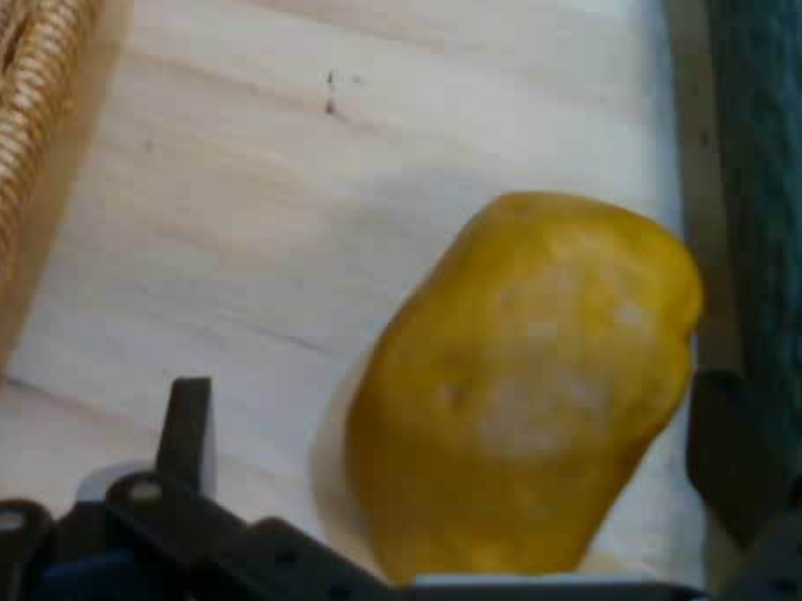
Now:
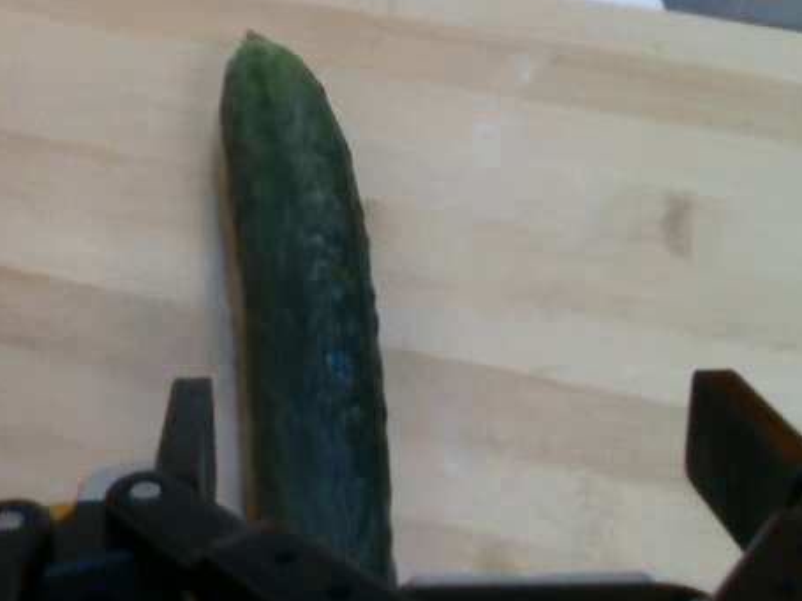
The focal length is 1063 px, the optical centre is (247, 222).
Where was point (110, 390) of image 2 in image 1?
[524, 100]
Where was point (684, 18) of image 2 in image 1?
out of view
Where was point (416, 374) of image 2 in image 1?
out of view
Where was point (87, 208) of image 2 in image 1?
out of view
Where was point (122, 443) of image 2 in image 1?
[540, 157]
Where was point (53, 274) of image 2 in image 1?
out of view
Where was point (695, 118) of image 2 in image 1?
out of view
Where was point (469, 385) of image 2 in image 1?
out of view
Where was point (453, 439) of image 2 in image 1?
out of view
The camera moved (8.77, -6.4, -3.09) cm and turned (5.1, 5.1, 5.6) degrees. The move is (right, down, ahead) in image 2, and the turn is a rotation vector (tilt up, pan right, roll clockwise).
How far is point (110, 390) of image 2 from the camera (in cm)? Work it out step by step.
Same point in image 1: (524, 100)
Lens distortion: small
Without the rotation = (524, 100) rotated by (-5.1, -5.1, -5.6) degrees = (415, 175)
Parallax in x = 415 - 110 = 305 px
Pixels from centre = 415 - 247 = 168 px
Depth = (focal length * move right - pixels from centre * move ahead) / parallax = (1063 * 8.77 - 168 * (-3.09)) / 305 = (9322.51 - (-519.12)) / 305 = 9841.63 / 305 = 32.3 cm
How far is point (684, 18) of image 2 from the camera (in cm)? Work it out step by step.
Same point in image 1: out of view, so can't triangulate
Estimated depth ~ 37.3 cm
